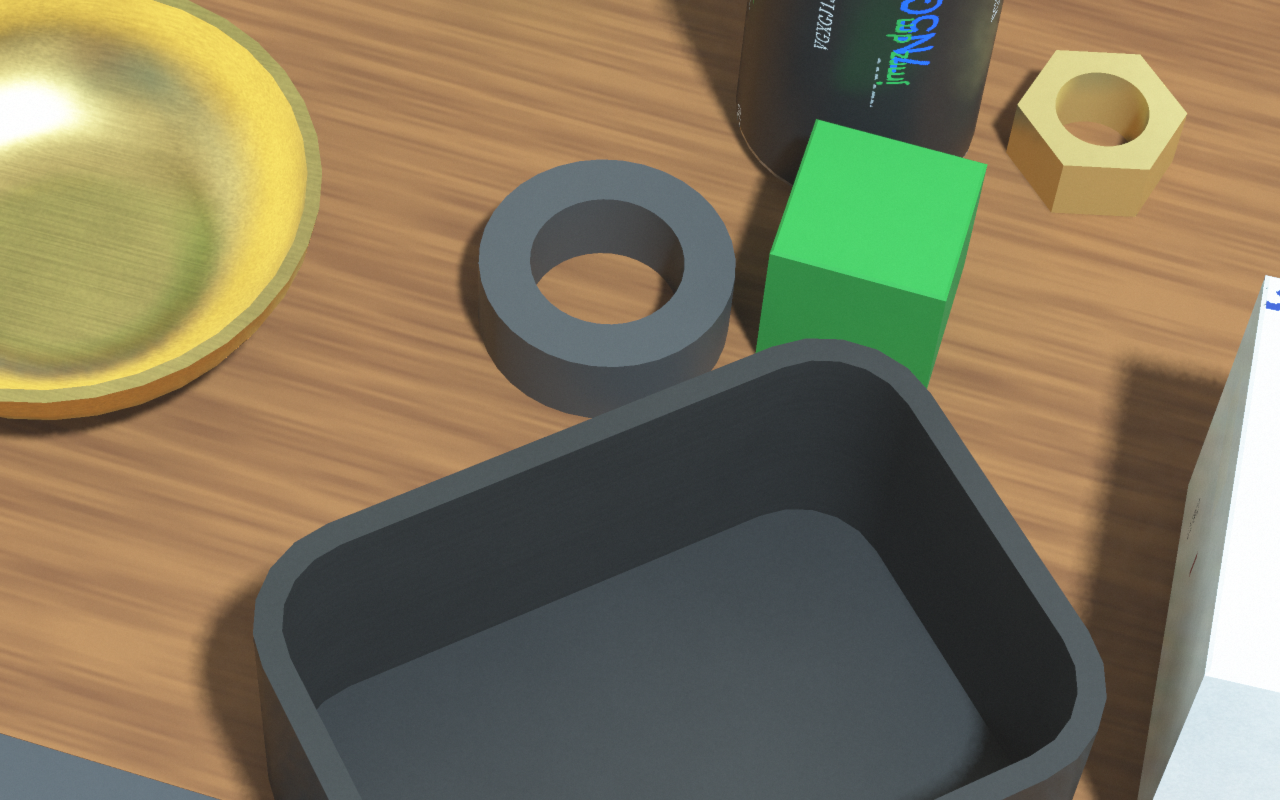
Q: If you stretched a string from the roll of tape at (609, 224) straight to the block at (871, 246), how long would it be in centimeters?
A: Straight line: 6.3 centimetres.
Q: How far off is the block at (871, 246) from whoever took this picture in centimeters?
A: About 62.8 centimetres from the camera.
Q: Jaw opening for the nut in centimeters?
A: That'd be about 3.4 centimetres.
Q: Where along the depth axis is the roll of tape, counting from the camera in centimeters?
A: Its depth is about 66.0 centimetres.
